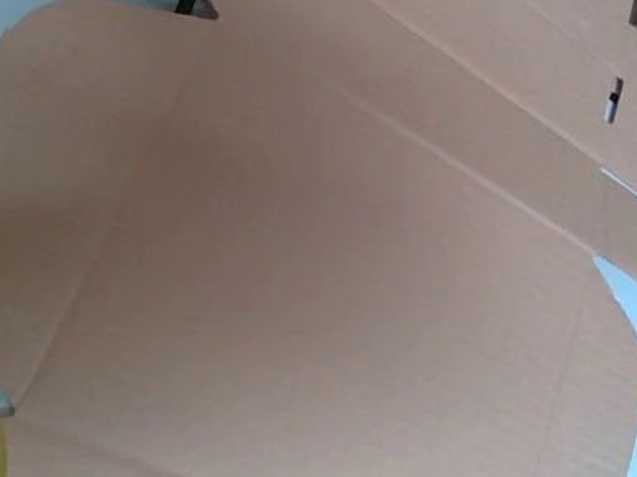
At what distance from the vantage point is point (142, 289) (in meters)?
0.149

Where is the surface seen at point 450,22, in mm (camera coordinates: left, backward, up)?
(-43, -207, 70)

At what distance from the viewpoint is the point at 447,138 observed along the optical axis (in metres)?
0.199

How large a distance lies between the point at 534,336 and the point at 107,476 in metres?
0.131

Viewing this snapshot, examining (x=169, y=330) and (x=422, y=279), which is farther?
(x=422, y=279)

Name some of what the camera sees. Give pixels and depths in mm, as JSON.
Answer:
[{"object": "sheet", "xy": [317, 292], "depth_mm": 171}]

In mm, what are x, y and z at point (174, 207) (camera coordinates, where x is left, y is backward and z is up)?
(34, -155, 8)

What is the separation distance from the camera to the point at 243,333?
160 millimetres

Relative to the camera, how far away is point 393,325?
0.592 ft

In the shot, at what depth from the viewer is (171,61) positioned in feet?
0.524

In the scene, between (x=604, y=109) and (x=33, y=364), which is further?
(x=604, y=109)

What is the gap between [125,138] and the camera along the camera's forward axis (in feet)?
0.498

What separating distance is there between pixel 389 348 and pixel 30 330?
9.1 cm

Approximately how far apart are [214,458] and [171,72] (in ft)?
0.305

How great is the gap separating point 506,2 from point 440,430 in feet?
0.471

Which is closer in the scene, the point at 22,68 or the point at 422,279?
the point at 22,68

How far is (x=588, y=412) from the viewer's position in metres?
0.212

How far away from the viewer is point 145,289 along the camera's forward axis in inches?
5.89
